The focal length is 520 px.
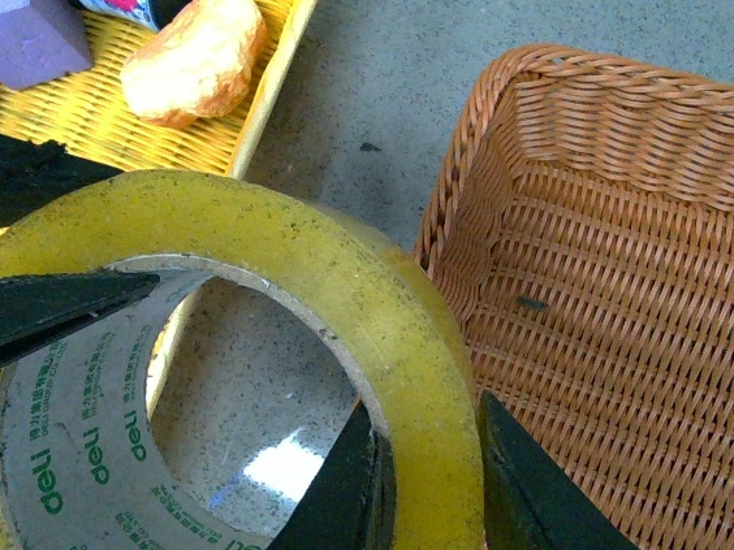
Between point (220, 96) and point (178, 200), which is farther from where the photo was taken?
point (220, 96)

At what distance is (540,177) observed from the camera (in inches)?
11.62

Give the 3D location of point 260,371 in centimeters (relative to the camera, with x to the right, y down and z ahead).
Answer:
(-6.1, 5.6, 29.9)

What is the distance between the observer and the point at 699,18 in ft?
1.058

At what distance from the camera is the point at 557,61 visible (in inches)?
9.99

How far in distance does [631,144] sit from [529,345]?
0.118m

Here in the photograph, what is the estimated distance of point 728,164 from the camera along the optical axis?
260 mm

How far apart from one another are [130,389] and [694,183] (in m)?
0.286

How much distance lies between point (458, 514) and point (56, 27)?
36.3 cm

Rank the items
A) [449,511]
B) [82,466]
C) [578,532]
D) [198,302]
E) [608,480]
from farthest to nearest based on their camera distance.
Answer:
1. [198,302]
2. [608,480]
3. [82,466]
4. [449,511]
5. [578,532]

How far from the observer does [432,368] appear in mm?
85

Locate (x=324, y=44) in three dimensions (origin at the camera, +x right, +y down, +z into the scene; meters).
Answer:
(-0.028, -0.152, 0.346)

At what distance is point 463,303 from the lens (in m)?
0.273

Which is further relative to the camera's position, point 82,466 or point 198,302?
point 198,302

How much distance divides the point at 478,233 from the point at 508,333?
5.7cm

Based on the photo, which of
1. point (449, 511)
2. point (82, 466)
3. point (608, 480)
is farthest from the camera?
point (608, 480)

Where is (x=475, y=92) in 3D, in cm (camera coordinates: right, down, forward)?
(5.3, -9.0, 25.6)

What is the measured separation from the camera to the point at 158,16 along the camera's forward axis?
31.6 cm

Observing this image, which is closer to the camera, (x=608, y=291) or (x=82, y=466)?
(x=82, y=466)

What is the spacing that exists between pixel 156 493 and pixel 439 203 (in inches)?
6.67

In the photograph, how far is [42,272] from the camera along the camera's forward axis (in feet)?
0.324

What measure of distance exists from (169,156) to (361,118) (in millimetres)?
123

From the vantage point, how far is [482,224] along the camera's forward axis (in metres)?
0.274
